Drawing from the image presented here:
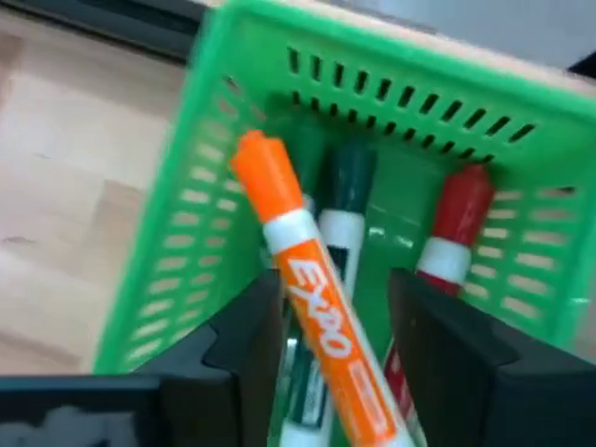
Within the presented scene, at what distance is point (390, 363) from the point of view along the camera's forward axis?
144mm

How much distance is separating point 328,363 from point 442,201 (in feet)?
0.227

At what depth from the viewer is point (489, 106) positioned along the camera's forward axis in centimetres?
10.9

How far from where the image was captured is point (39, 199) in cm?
16.8

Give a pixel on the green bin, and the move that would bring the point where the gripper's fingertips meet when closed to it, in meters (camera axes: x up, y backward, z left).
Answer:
(406, 51), offset (0.061, 0.008, -0.015)

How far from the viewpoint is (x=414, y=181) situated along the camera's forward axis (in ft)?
0.494

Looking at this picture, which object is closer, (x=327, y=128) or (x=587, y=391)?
(x=587, y=391)

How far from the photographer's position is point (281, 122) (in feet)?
0.500

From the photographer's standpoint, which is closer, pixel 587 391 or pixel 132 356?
pixel 587 391

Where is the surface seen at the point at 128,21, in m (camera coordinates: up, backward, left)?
(0.075, -0.149, 0.063)

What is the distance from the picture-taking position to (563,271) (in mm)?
104

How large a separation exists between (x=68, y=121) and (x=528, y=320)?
0.182m

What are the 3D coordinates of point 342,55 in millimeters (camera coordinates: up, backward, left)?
(46, -109, -12)

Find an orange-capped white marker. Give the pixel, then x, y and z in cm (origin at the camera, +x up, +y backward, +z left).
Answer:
[313,298], at (-2.2, -12.2, -0.5)

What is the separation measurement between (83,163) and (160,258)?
0.266 feet

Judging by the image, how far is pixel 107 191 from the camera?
0.542 ft

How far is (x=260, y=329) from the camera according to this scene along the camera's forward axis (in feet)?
0.236

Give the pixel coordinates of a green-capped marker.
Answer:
[344,200]

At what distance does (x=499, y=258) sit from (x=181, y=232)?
10.3 centimetres

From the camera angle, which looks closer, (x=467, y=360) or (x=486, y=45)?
(x=467, y=360)
